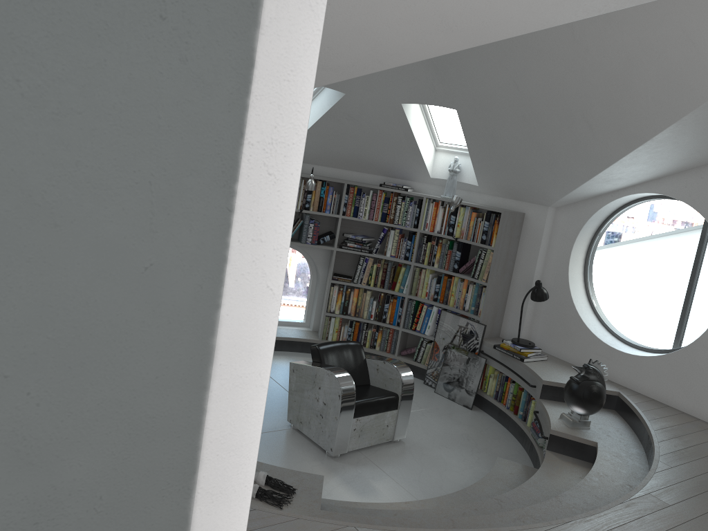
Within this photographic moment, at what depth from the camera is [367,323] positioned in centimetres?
727

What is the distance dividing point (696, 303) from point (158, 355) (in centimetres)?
4217

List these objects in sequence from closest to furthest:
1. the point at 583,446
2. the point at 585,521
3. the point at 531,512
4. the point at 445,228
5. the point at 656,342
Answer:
1. the point at 585,521
2. the point at 531,512
3. the point at 583,446
4. the point at 445,228
5. the point at 656,342

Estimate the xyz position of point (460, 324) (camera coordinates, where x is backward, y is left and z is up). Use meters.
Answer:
(-6.55, -1.14, -0.83)

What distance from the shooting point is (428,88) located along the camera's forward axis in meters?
5.61

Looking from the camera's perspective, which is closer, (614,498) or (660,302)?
(614,498)

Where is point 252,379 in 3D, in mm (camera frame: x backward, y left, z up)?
(-1530, 255, -330)

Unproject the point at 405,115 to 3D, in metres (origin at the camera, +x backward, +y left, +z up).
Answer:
(-6.11, -0.51, 1.31)

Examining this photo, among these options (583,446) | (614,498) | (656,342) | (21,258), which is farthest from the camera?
(656,342)

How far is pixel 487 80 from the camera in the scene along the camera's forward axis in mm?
4984

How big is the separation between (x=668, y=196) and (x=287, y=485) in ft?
13.5

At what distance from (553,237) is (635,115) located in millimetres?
2213

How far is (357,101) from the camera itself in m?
6.03

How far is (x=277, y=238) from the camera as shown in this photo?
4.87 ft

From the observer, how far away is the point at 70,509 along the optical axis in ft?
4.39

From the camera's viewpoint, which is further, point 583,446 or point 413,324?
point 413,324

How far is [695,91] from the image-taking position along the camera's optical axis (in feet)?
12.2

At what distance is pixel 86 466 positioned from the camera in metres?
1.34

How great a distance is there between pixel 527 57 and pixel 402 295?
3.27 m

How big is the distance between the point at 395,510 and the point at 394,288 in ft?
11.9

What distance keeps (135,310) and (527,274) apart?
555 centimetres

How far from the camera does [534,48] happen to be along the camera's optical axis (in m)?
4.30

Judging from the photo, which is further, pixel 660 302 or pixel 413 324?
pixel 660 302
